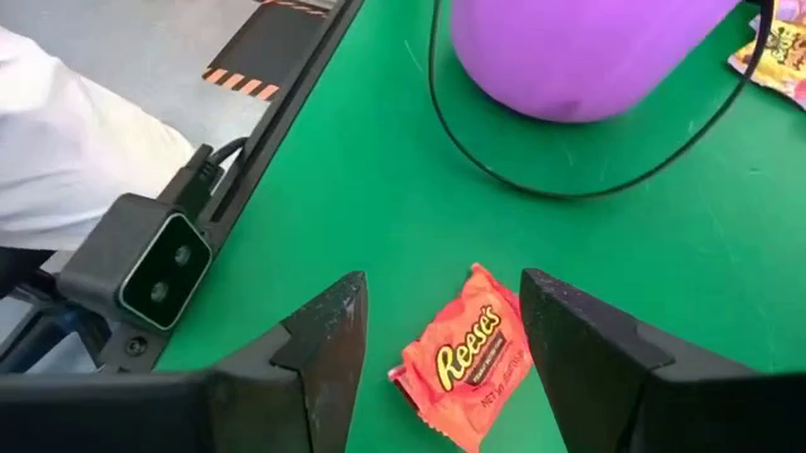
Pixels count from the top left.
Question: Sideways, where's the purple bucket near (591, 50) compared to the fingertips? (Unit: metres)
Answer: right 0.088

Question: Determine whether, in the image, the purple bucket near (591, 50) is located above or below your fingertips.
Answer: above

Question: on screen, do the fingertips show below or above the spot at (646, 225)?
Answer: below

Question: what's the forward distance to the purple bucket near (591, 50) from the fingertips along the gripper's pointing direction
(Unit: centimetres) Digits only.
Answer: 13.3

